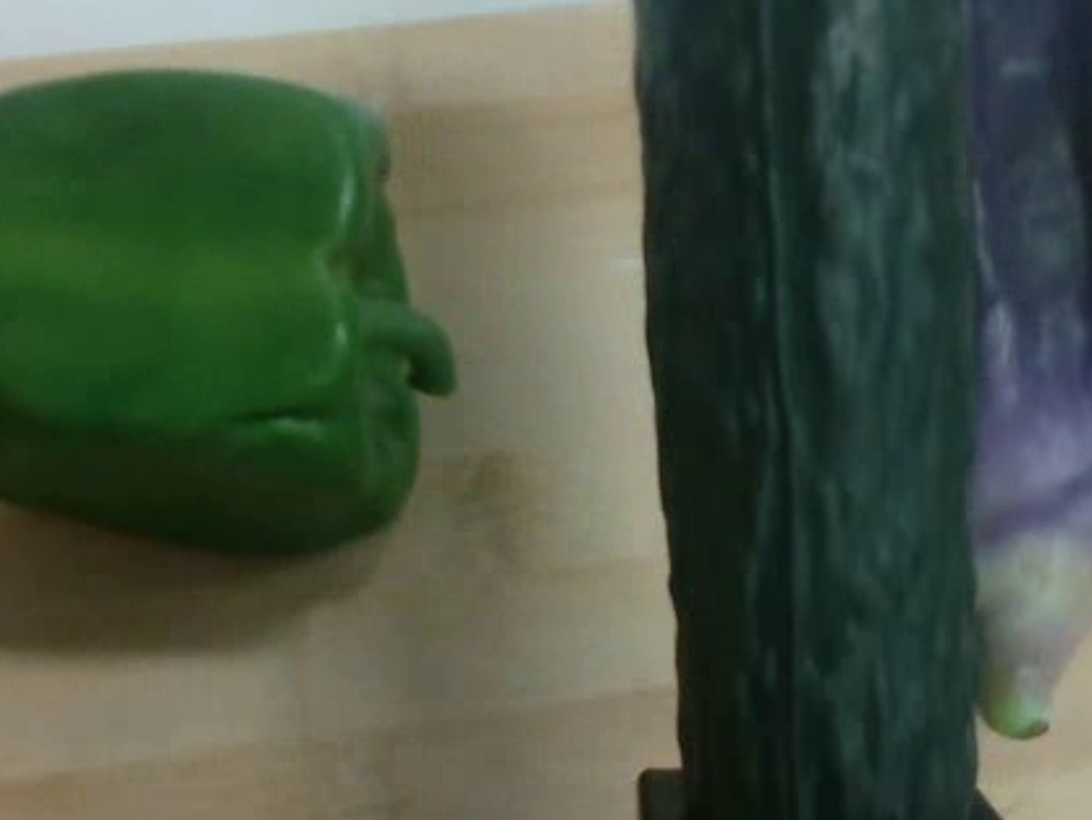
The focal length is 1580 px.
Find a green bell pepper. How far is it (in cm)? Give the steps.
Location: (140, 305)
Endpoints: (115, 531), (215, 73)
Apparent size = sqrt((215 - 115)**2 + (531 - 73)**2) = 469 px
Physical size ~ 7.1 cm
Depth = focal length * physical size / apparent size = 1580 * 7.1 / 469 = 23.9 cm
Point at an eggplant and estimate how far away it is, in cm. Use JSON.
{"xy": [1048, 341], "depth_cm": 25.2}
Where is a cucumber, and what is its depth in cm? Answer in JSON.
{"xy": [810, 470], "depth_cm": 13.5}
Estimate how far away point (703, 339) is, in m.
0.138
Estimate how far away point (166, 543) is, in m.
0.260
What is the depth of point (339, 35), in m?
0.298
